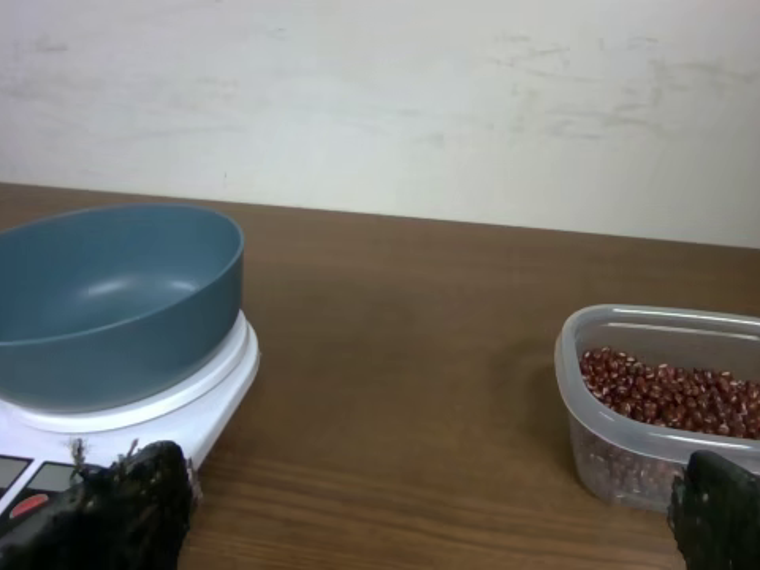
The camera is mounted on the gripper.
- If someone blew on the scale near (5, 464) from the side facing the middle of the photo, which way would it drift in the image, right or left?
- left
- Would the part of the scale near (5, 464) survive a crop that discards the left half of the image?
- no
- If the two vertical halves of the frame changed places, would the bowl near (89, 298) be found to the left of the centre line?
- no
